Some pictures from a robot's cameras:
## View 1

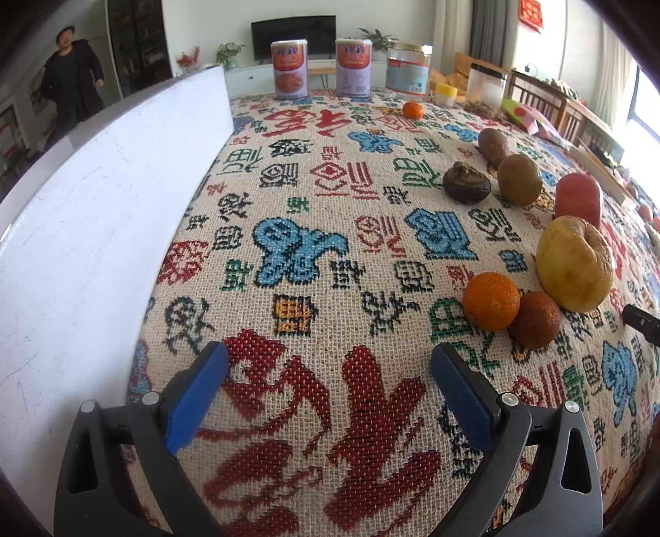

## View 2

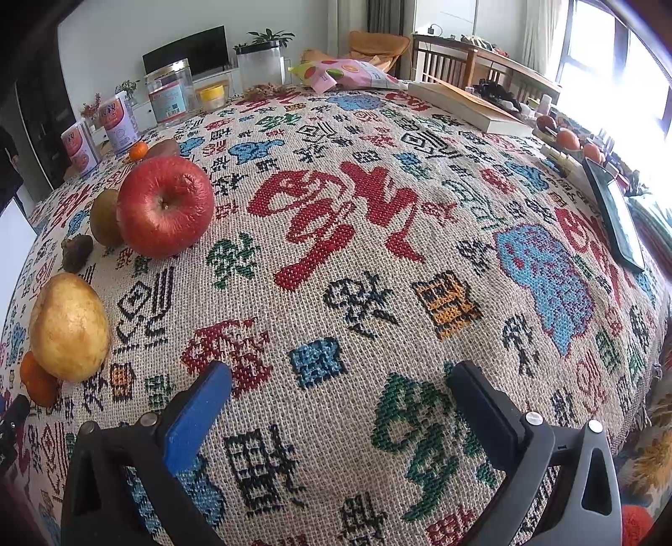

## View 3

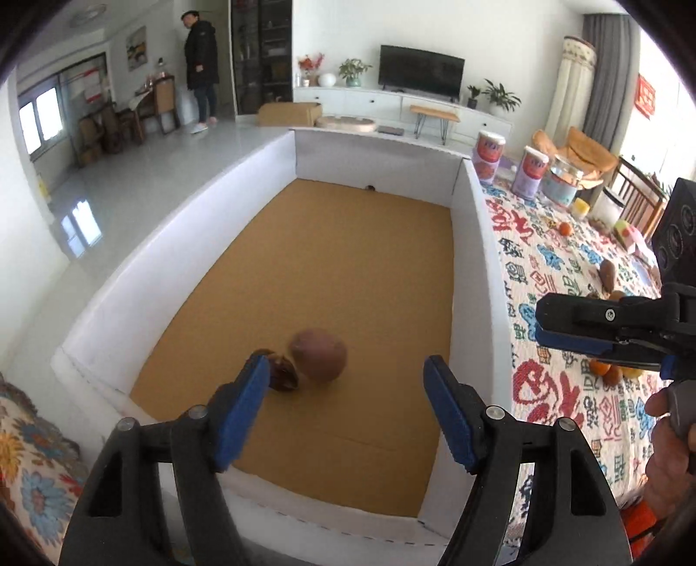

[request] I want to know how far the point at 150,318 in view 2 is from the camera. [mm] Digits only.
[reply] 123
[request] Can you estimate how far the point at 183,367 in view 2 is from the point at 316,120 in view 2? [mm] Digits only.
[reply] 298
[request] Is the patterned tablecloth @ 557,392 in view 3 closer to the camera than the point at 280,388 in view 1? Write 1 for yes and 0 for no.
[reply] 0
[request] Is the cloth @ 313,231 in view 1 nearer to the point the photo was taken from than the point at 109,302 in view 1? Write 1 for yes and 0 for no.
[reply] 0
